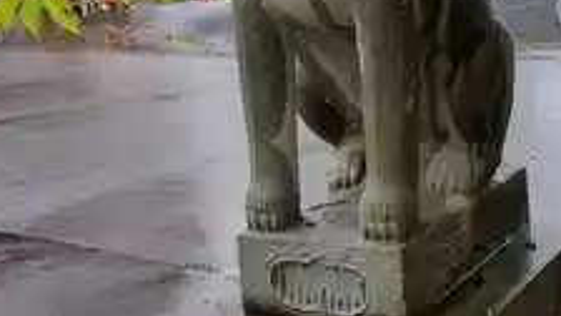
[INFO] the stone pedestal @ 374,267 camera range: 1.58m
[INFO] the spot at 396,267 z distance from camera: 1.57m
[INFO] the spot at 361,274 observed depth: 1.60m
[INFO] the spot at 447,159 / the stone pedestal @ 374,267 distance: 0.22m
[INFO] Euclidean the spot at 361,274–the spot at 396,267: 0.05m
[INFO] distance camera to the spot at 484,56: 1.71m
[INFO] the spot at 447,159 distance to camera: 1.72m
